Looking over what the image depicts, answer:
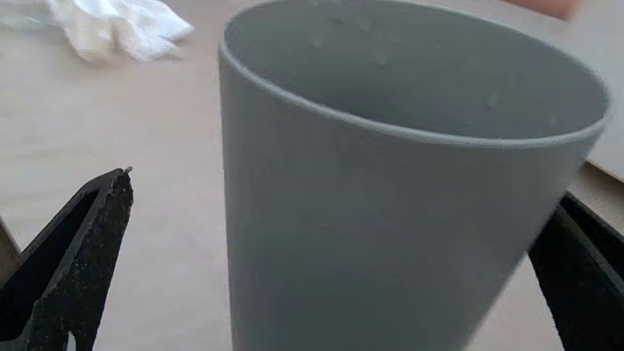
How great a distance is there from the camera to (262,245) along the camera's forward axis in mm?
107

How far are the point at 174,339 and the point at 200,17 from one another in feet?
1.31

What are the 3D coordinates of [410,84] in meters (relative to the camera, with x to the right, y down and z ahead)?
(0.025, -0.023, 0.135)

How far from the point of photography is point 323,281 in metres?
0.10

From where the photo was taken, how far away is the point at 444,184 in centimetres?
8.5

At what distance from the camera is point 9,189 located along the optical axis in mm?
241

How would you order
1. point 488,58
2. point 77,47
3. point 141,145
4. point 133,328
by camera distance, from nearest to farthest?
point 488,58 → point 133,328 → point 141,145 → point 77,47

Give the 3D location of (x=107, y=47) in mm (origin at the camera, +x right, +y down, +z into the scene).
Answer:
(-149, -93, 372)

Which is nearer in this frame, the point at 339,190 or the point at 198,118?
the point at 339,190

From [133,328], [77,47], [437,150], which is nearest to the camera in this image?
[437,150]

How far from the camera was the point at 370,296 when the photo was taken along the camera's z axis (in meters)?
0.10

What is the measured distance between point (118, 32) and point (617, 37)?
319 mm

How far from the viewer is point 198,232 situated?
23.3 cm

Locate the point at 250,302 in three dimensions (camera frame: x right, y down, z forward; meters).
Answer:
(-0.015, 0.031, 0.122)

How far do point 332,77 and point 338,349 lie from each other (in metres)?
0.07

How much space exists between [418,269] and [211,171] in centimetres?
19.7

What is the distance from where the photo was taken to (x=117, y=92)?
13.64 inches

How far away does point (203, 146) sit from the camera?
0.983 ft

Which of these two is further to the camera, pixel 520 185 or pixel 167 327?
pixel 167 327

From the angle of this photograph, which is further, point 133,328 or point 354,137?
point 133,328

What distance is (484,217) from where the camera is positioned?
0.299ft

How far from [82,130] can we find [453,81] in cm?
23.6

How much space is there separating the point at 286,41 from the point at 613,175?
256 mm
